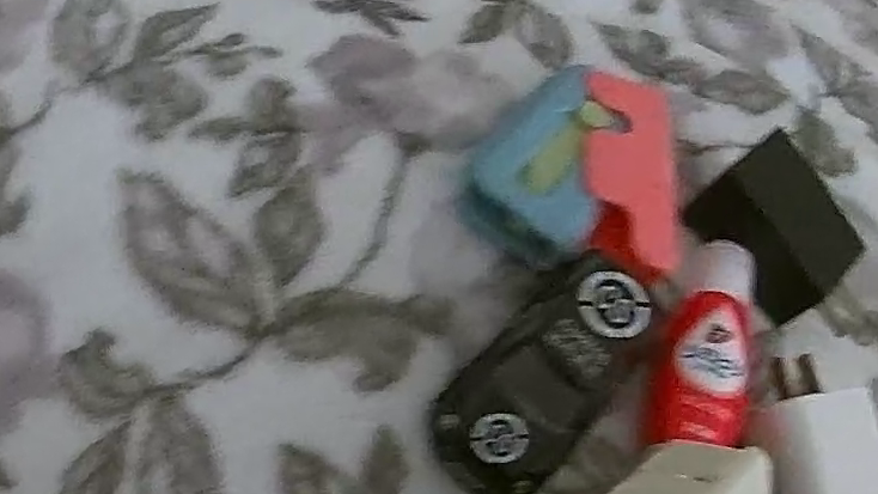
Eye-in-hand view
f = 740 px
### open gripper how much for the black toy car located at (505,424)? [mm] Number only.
29

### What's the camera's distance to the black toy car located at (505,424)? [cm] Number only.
16.0

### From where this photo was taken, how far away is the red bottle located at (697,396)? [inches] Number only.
6.7

